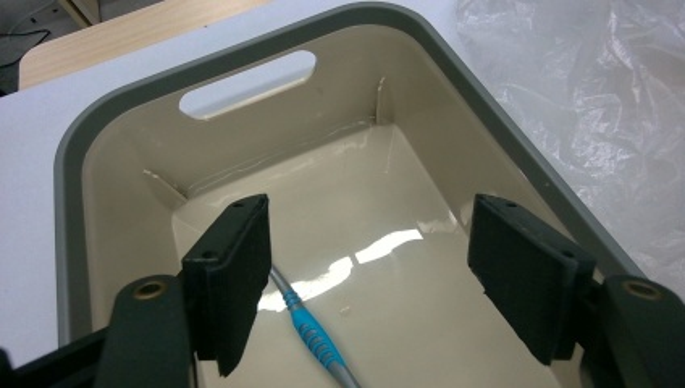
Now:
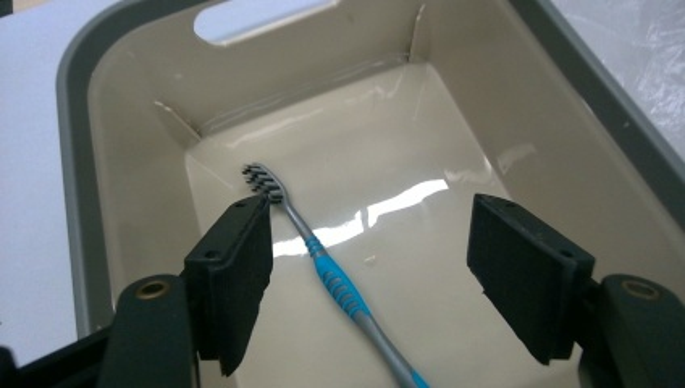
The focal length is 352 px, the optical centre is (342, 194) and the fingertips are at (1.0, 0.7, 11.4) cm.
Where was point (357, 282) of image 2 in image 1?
[331, 333]
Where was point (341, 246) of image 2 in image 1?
[317, 299]
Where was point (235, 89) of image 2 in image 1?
[217, 155]
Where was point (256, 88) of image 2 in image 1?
[237, 153]
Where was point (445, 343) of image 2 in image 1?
out of view
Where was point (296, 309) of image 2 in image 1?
[274, 363]
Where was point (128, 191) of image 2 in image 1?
[115, 254]
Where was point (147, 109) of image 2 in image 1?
[136, 177]
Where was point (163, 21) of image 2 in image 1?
[153, 103]
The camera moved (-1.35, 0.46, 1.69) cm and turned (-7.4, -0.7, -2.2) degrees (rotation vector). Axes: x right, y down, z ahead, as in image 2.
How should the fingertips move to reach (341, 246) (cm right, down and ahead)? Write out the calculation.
In image 1: (317, 299)
Lens distortion: small
Without the rotation = (317, 299) rotated by (7.4, 0.7, 2.2) degrees = (319, 250)
Disparity in x = 319 - 341 = -22 px
Pixels from centre = 319 - 342 = -23 px
Depth = (focal length * move right - pixels from centre * move ahead) / disparity = (352 * (-1.35) - (-23) * 1.69) / (-22) = (-475.2 - (-38.87)) / (-22) = -436.33 / (-22) = 19.8 cm
Right of the camera = (x - centre x) * depth / focal length = (341 - 342) * 19.8 / 352 = -0.1 cm
Down from the camera = (y - centre y) * depth / focal length = (246 - 194) * 19.8 / 352 = 2.9 cm
Offset = (right, down, depth) - fingertips = (-0.1, 2.9, 19.8) - (1.0, 0.7, 11.4) = (-1.1, 2.2, 8.4) cm
Between the fingers? no
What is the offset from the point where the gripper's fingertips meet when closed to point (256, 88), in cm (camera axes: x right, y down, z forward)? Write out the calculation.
In image 1: (237, 153)
Lens distortion: small
Without the rotation = (237, 153) rotated by (7.4, 0.7, 2.2) degrees = (242, 102)
Disparity in x = 242 - 256 = -14 px
Pixels from centre = 242 - 342 = -100 px
Depth = (focal length * move right - pixels from centre * move ahead) / disparity = (352 * (-1.35) - (-100) * 1.69) / (-14) = (-475.2 - (-169)) / (-14) = -306.2 / (-14) = 21.9 cm
Right of the camera = (x - centre x) * depth / focal length = (256 - 342) * 21.9 / 352 = -5.4 cm
Down from the camera = (y - centre y) * depth / focal length = (88 - 194) * 21.9 / 352 = -6.6 cm
Offset = (right, down, depth) - fingertips = (-5.4, -6.6, 21.9) - (1.0, 0.7, 11.4) = (-6.4, -7.3, 10.5) cm
Between the fingers? no
